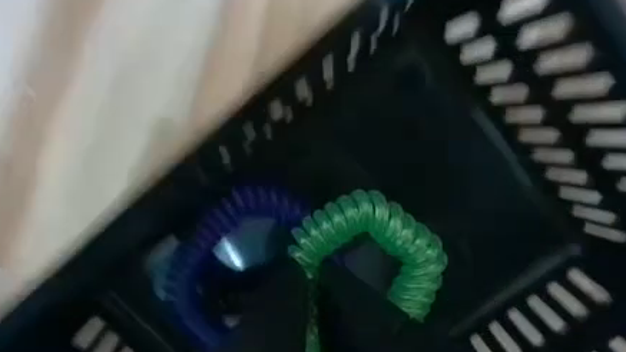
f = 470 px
[INFO] z offset the blue coil @ (222, 256) from the black slotted basket @ (552, 63) (millimetres): 36
[INFO] the point at (441, 216) camera distance (millimetres): 143
[INFO] camera range to the point at (56, 186) (millimetres): 137
[INFO] the point at (43, 346) camera depth (millimetres): 118
